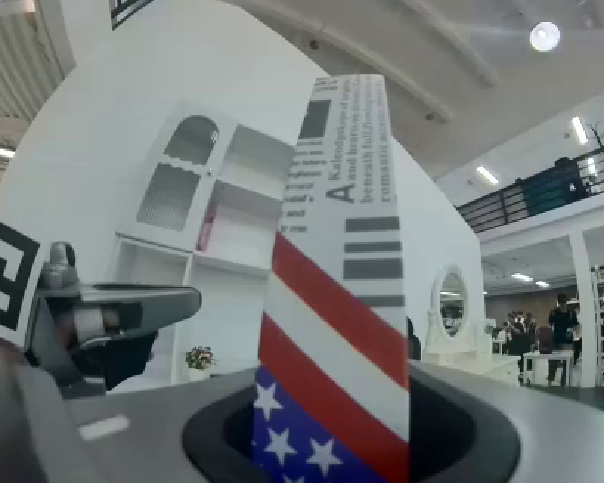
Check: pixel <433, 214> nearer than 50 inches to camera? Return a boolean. false
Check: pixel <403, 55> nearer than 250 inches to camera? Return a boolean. true
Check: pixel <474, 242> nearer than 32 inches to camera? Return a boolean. false
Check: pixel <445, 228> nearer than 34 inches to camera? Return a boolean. false
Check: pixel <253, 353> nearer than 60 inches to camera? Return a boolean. true
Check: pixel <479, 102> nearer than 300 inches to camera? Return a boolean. true
